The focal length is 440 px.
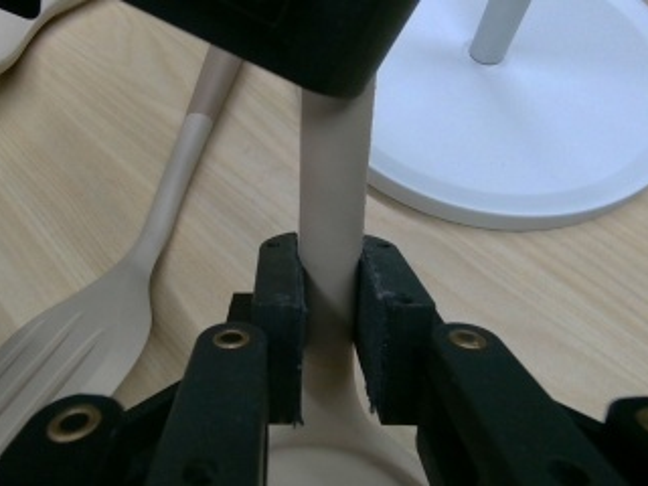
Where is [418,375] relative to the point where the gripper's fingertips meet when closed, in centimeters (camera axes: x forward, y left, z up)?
(-3.8, -1.6, -1.6)

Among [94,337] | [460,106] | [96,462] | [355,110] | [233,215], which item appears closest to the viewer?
[96,462]

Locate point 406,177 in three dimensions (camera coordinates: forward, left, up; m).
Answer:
(0.210, -0.038, 0.031)

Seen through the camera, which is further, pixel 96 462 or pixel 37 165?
pixel 37 165

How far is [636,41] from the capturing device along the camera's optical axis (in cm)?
25.8

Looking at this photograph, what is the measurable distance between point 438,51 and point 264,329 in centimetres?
22.7

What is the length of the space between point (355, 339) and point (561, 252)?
15.5 cm

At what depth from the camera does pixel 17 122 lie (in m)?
0.226

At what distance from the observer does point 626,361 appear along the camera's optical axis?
18.9 centimetres

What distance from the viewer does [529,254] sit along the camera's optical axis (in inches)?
8.20

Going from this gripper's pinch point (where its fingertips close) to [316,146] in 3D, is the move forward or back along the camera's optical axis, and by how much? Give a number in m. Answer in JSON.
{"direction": "back", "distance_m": 0.036}

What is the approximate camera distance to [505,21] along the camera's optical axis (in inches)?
8.83

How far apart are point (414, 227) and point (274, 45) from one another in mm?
157

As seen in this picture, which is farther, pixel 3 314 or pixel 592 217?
pixel 592 217

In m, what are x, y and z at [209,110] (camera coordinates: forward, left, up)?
(0.220, 0.059, 0.068)

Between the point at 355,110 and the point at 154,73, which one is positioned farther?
the point at 154,73

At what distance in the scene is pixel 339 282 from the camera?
8.7 cm

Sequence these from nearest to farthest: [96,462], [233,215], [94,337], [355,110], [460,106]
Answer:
[96,462] < [355,110] < [94,337] < [233,215] < [460,106]

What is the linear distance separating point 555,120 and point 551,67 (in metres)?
0.037

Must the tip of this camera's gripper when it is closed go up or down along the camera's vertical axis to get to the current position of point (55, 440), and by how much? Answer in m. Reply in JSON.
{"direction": "down", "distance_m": 0.017}

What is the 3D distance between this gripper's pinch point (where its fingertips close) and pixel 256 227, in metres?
0.100

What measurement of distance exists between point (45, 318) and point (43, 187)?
0.234ft

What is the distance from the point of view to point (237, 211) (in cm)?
20.9

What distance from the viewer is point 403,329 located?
0.072 metres

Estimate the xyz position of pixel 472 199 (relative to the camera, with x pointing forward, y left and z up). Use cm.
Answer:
(20.6, -6.7, 2.0)

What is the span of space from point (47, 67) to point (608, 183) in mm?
305

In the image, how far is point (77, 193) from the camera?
0.684 ft
